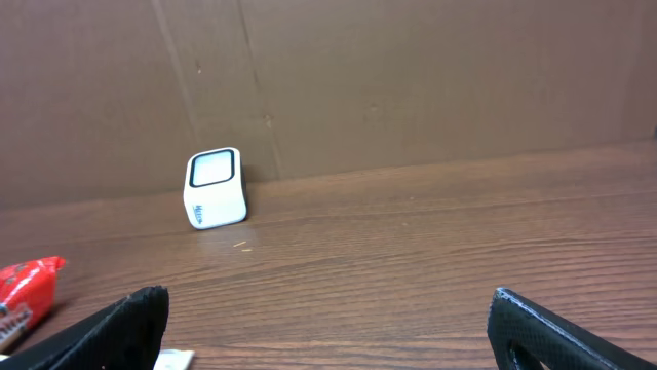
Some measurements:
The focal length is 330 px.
how far till the fingertips are even with the red-ended packet near (28,279)
No need to be exact. Don't use digits.
=> Twenty-one centimetres
Left or right of the claw is the red-ended packet near (28,279)?
=> Left
